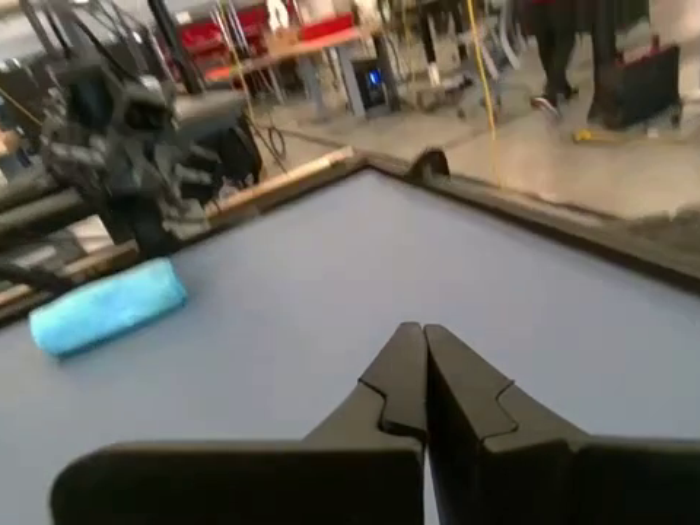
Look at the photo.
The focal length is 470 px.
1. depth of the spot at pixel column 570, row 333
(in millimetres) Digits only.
367
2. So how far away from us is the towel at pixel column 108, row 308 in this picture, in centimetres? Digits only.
52.3
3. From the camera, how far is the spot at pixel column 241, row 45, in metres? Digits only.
3.867
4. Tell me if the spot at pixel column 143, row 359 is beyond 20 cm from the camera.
yes
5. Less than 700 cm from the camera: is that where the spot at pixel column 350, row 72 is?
yes
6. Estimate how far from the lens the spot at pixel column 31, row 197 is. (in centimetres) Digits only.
90.4
